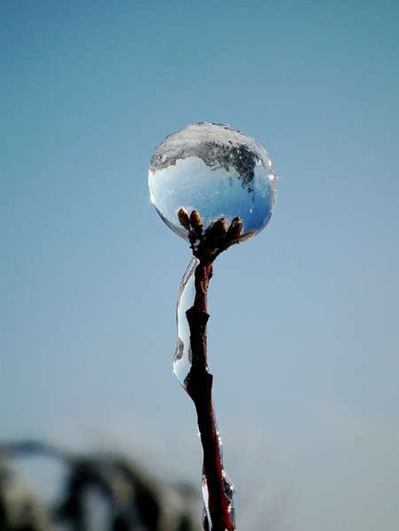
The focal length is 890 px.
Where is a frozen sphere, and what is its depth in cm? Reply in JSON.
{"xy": [212, 181], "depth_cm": 17.6}
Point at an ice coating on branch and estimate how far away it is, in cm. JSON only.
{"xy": [183, 325], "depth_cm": 17.4}
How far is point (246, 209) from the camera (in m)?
0.18
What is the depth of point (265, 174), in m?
0.18
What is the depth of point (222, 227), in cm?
17.1
